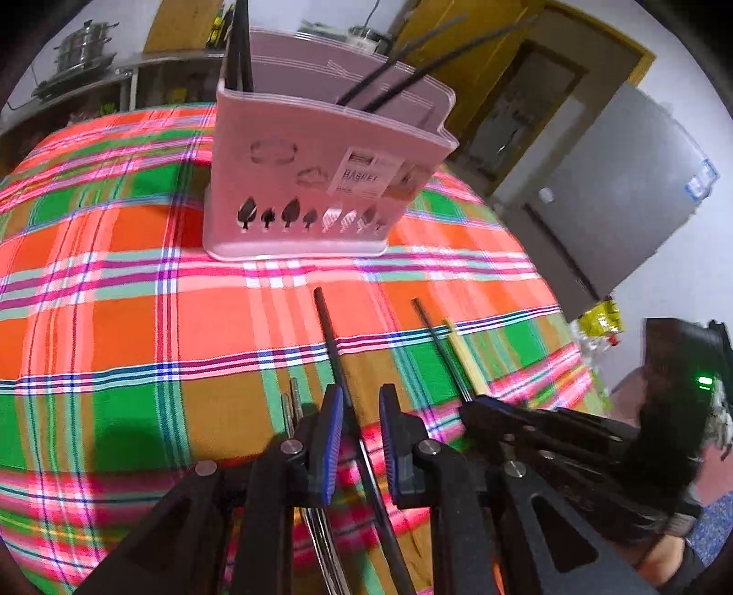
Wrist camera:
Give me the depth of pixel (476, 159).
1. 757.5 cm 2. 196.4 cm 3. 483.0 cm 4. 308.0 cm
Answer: 4.
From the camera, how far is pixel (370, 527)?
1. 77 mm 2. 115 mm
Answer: 2.
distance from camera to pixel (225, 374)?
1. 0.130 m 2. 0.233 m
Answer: 1.
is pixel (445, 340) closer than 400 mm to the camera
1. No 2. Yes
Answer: 2.
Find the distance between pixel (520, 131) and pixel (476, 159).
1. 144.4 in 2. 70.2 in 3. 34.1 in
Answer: 3.
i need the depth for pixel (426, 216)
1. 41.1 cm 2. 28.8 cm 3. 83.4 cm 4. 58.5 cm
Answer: 2.
